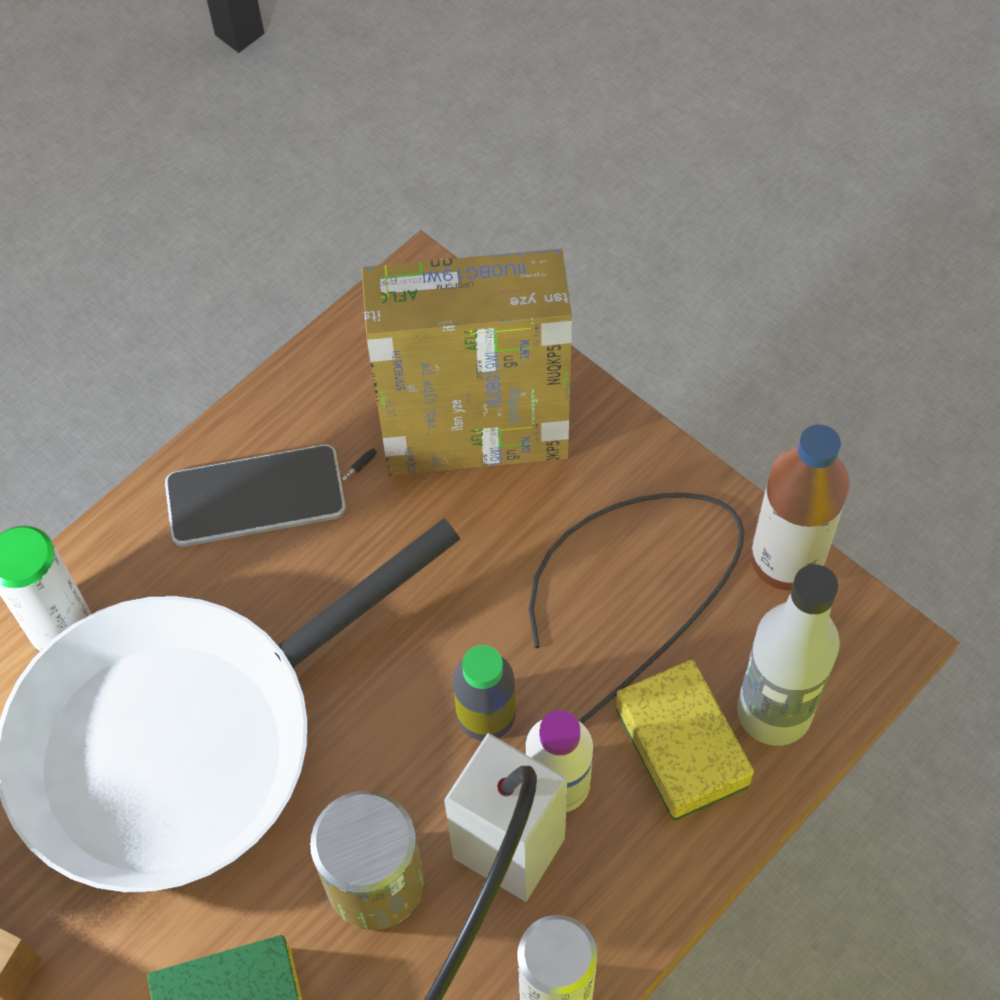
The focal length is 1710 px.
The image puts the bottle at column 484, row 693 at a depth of 128 cm.
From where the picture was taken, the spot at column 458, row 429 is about 141 cm away.
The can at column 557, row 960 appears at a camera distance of 114 cm.
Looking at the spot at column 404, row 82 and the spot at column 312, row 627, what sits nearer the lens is the spot at column 312, row 627.
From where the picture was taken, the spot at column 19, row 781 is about 131 cm away.
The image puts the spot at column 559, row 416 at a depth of 141 cm.
